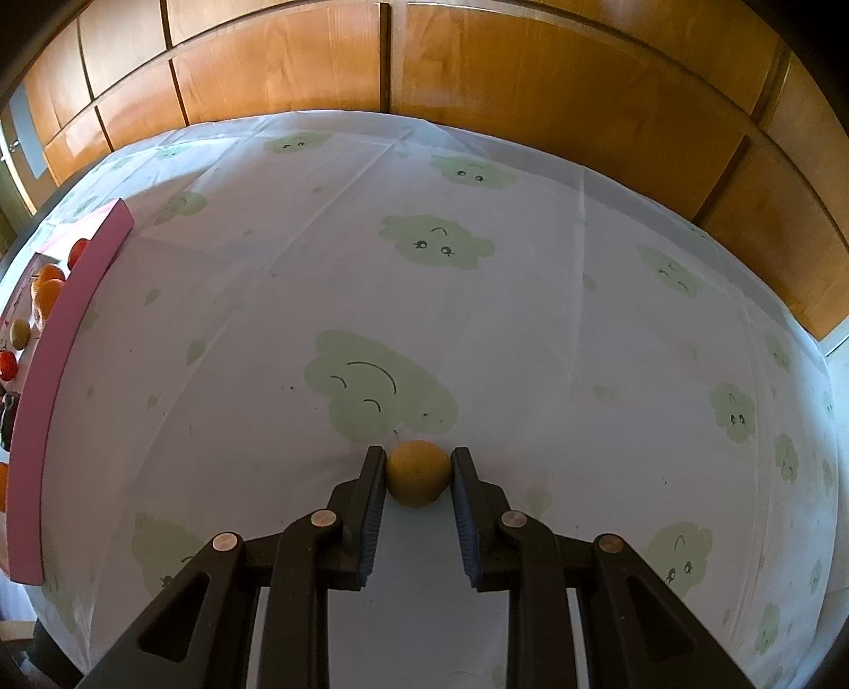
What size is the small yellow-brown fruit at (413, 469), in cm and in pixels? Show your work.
True size ~ 2.2 cm
Endpoints: (394, 450), (439, 494)
Size in the image = sqrt((439 - 394)**2 + (494 - 450)**2) = 63 px
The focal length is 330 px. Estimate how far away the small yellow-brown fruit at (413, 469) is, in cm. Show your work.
Depth = focal length * true size / size in the image = 330 * 2.2 / 63 = 11.5 cm
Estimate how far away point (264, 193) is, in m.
0.195
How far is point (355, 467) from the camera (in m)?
0.120
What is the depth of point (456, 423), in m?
0.132
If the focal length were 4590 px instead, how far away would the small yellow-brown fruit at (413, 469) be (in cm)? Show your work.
Depth = focal length * true size / size in the image = 4590 * 2.2 / 63 = 160.3 cm
